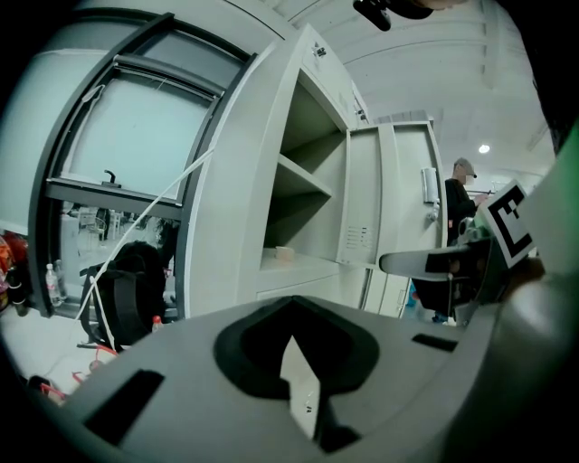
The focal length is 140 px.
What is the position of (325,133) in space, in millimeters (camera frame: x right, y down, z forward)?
(128, -356, 432)

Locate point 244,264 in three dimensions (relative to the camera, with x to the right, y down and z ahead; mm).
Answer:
(-54, 41, 154)

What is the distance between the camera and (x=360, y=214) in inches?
13.10

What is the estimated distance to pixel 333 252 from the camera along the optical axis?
374 millimetres

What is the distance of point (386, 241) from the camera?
0.280 m

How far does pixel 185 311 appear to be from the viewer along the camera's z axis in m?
0.590

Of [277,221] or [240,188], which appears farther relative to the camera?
[277,221]

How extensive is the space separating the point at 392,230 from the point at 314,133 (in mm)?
426

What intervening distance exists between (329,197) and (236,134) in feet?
1.009

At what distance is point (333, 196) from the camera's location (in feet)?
1.311

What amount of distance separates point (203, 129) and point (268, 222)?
702 millimetres

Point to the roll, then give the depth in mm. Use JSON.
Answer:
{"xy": [285, 252], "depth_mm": 297}

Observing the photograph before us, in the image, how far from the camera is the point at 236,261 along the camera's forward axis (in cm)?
15.4

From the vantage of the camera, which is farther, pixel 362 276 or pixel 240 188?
pixel 362 276

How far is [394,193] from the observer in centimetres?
28.0

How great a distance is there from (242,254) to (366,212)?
314 mm

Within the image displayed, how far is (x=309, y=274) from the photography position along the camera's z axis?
0.817ft

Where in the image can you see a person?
(457,194)

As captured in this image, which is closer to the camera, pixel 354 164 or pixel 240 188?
pixel 240 188
